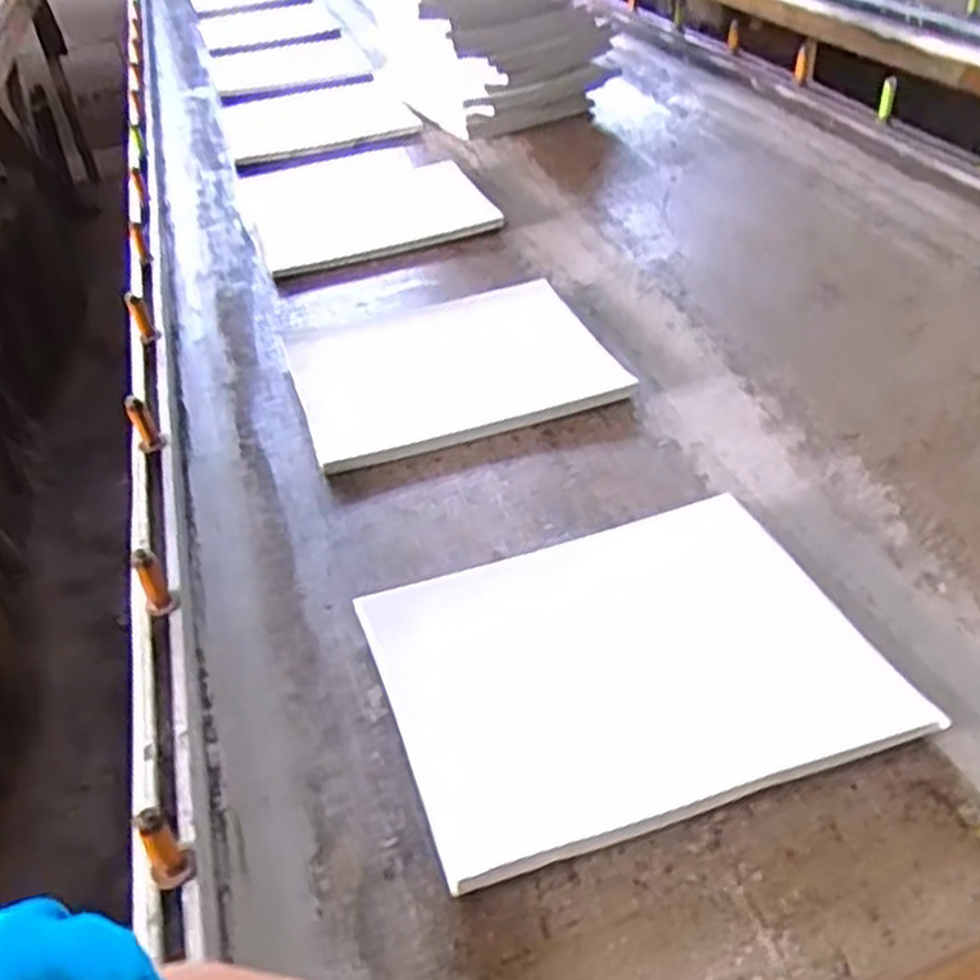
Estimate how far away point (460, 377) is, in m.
0.827
